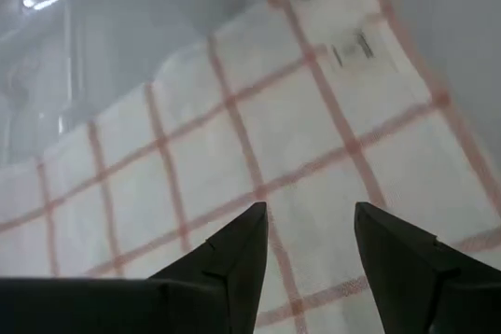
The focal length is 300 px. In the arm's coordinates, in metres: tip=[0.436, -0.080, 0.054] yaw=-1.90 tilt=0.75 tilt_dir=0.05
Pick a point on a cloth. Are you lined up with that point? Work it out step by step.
Cloth: pixel (258, 123)
Going straight down, the gripper lands at: (338, 237)
Gap right in the picture ~ -0.043 m
Gap up in the picture ~ 0.070 m
Picture right, in the arm's axes = (cos(yaw), sin(yaw)) = (cos(-1.90), sin(-1.90)) = (-0.323, -0.946)
Picture up, in the arm's axes = (-sin(yaw), cos(yaw)) = (0.946, -0.323)
Move = gap right * picture right + gap up * picture up = -0.043 * (-0.323, -0.946) + 0.070 * (0.946, -0.323) = (0.080, 0.018) m
Goal = tip + move = (0.436, -0.080) + (0.080, 0.018) = (0.516, -0.062) m
Length of the move = sqrt(0.080**2 + 0.018**2) = 0.082 m
Lined up (within 0.02 m)? 0.082 >= 0.02, so no
